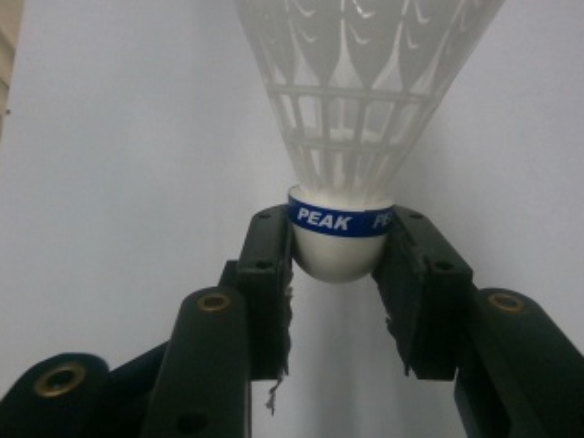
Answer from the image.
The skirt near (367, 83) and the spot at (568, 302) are 18.4cm apart.
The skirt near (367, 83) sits 6.7cm from the camera.
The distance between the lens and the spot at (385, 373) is 17.5cm.
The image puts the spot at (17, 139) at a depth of 18.8cm.
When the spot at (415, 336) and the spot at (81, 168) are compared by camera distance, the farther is the spot at (81, 168).
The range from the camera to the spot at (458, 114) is 21.0cm.
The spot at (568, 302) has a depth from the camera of 19.0cm.
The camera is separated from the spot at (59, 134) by 19.0cm.
